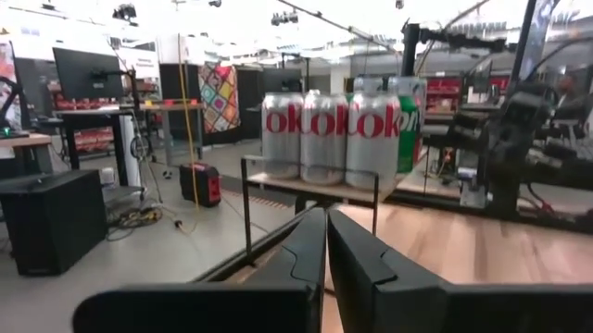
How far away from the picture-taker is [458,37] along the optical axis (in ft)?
3.78

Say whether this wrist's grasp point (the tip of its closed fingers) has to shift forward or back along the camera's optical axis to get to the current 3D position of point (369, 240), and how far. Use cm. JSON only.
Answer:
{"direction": "back", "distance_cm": 3.2}

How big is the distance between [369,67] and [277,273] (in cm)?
537.5

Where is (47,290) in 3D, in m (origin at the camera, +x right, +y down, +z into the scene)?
(-1.462, 0.708, 1.726)

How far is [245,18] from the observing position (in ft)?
15.82

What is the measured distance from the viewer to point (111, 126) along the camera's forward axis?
3.01 m

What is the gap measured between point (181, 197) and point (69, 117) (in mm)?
1253

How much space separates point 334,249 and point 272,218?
2.74 metres

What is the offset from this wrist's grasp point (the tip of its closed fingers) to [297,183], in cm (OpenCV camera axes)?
(-1.2, 0.1, 30.6)

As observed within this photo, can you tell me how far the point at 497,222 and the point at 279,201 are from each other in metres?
2.66

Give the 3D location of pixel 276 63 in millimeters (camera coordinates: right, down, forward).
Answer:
(-382, -1790, 5055)

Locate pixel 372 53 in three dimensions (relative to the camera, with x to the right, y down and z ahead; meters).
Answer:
(1.201, -1.921, 4.938)

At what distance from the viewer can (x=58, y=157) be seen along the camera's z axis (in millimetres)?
2789

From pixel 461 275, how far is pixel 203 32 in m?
5.34

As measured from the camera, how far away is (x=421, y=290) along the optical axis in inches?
1.65

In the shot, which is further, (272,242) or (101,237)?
(101,237)

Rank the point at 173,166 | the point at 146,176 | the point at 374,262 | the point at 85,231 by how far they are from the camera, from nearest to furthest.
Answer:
the point at 374,262 → the point at 85,231 → the point at 146,176 → the point at 173,166

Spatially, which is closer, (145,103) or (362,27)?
(145,103)

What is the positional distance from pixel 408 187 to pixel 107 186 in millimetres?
3280

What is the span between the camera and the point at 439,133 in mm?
1071

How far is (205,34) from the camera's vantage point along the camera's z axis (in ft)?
15.92

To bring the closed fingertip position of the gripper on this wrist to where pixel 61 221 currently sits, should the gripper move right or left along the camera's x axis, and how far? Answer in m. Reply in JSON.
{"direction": "left", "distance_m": 1.509}

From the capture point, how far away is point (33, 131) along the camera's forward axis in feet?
7.87

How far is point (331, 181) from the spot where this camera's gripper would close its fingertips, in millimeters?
293

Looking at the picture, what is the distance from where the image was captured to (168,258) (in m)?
2.09

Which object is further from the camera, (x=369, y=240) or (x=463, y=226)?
(x=463, y=226)

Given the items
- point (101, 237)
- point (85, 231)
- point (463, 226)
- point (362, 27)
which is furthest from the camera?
point (362, 27)
